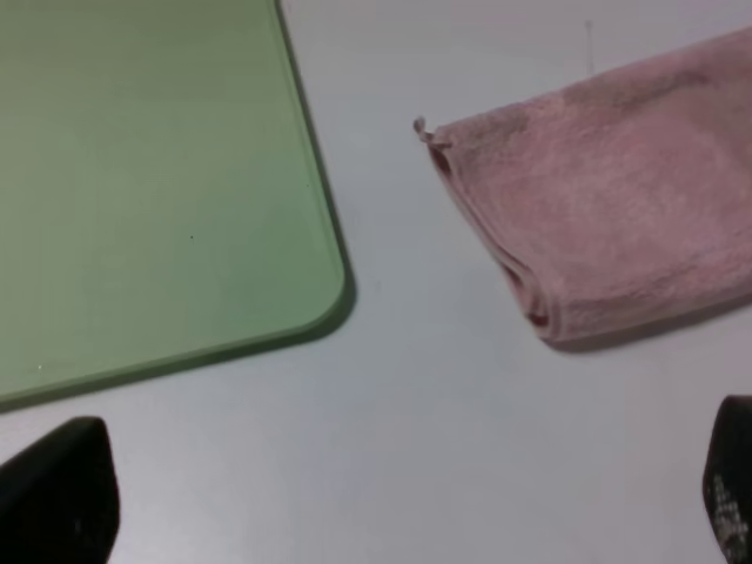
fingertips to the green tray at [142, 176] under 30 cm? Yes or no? No
